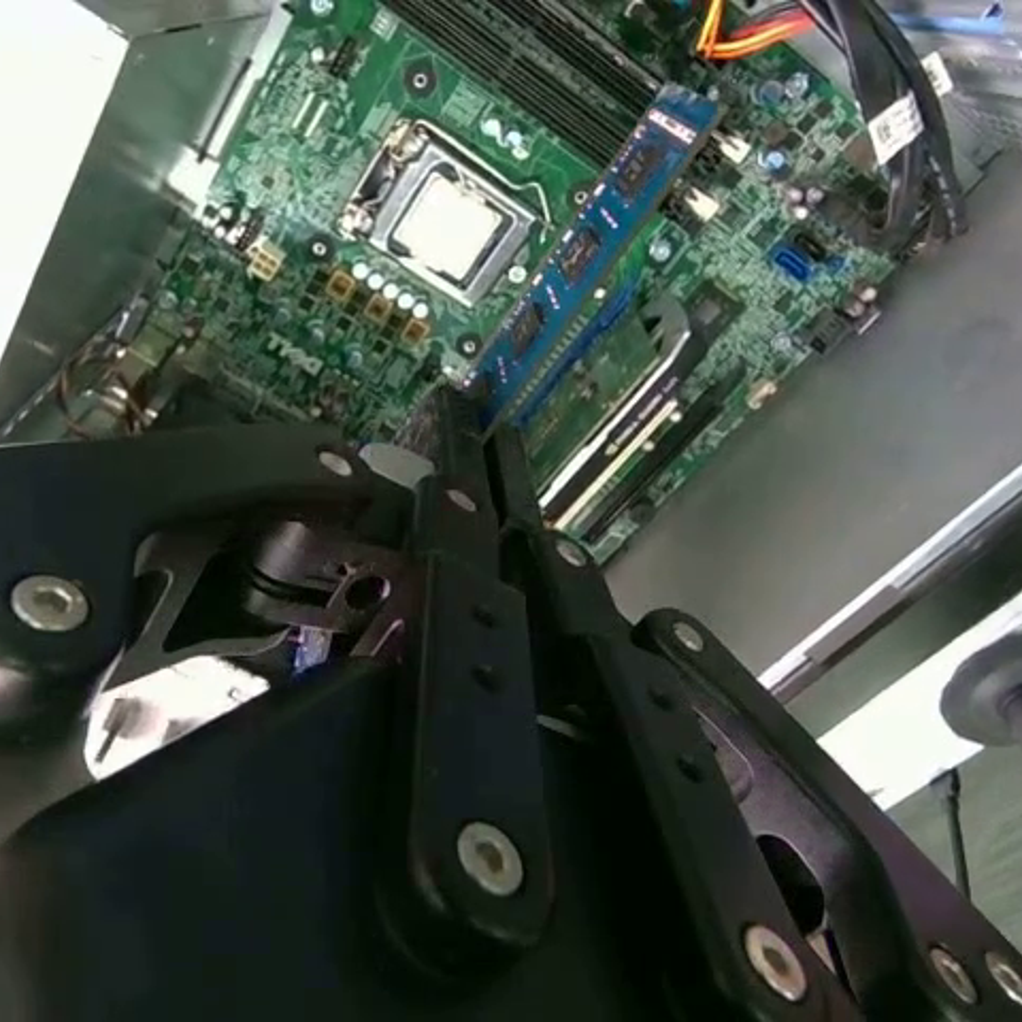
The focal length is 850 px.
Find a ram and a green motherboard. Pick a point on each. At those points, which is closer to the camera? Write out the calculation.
Ram: at (603, 224), depth ≈ 15.3 cm
Green motherboard: at (345, 128), depth ≈ 32.0 cm
Compare the depths: 15.3 < 32.0
Answer: ram
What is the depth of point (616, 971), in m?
0.07
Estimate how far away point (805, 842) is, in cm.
9.9
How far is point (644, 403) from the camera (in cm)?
29.5
